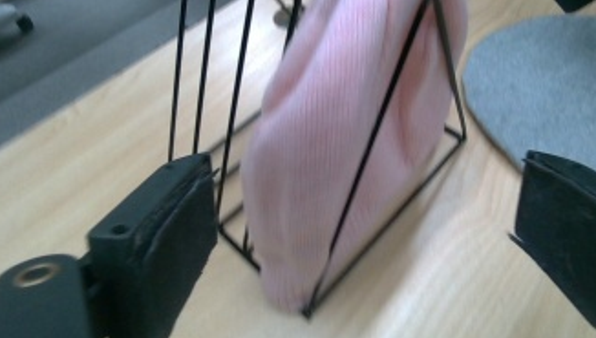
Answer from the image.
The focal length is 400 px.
- farthest of the point at <443, 137> and the point at <434, 253>: point at <443, 137>
- depth reading for the point at <470, 229> (inches): 11
- camera range to the point at <436, 209> (inches): 11
- measured depth of the point at <205, 306> (inches): 11
- estimated depth of the point at <116, 52> (inches): 56
- the point at <116, 52> / the point at <443, 137> distance (inches): 55
- the point at <553, 313> camera depth (inches): 9
- Euclidean distance the point at <434, 253> to the point at <205, 306> (inches): 6
